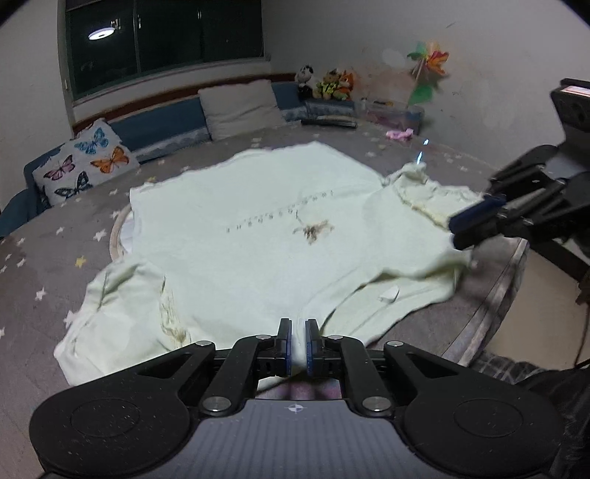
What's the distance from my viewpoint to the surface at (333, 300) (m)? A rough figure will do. The surface at (333, 300) sits about 0.22 m away.
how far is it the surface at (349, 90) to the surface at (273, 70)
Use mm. About 1175 mm apart.
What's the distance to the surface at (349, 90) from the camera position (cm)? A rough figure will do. About 188 cm from the camera.
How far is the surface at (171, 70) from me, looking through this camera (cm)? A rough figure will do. The depth is 191 cm.
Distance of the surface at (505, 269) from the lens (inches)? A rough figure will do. 9 in, roughly.
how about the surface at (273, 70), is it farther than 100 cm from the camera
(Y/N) Y
